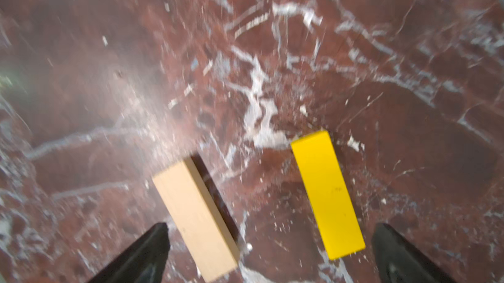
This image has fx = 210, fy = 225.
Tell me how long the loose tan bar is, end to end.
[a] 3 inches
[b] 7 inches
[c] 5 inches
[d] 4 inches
d

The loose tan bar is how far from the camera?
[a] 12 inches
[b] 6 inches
b

